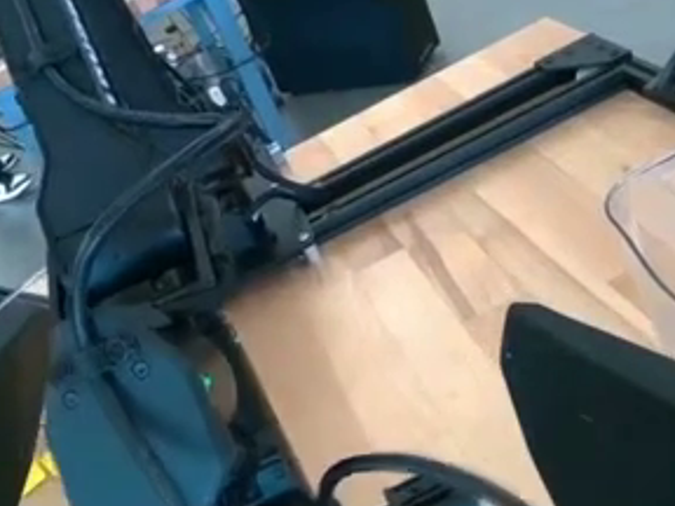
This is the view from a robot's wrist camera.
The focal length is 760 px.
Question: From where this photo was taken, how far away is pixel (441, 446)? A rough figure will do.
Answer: 483 millimetres

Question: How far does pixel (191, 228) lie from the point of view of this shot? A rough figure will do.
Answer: 294 millimetres

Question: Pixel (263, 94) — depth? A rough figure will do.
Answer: 2125 millimetres

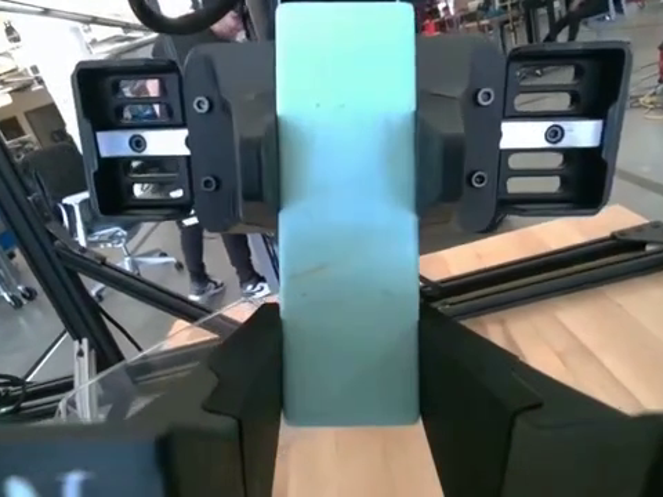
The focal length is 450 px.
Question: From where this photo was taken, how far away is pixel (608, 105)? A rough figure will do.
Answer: 165 millimetres

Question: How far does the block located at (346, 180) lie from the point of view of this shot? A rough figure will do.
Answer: 94 millimetres

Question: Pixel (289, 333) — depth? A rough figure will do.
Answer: 93 millimetres

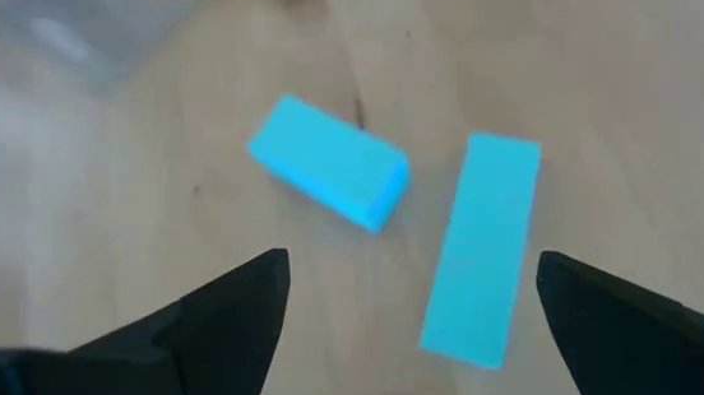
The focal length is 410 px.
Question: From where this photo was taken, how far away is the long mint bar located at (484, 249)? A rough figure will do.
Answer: 164 millimetres

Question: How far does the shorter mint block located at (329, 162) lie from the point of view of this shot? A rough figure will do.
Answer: 178 millimetres

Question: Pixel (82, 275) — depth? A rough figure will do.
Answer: 214 millimetres

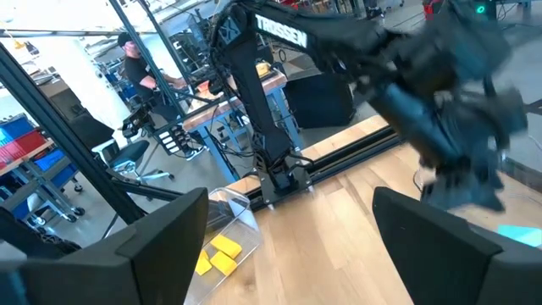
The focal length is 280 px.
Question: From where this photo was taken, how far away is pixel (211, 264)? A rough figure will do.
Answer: 587 millimetres

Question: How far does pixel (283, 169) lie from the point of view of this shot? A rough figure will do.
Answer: 669 millimetres

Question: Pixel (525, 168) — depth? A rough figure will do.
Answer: 437 millimetres

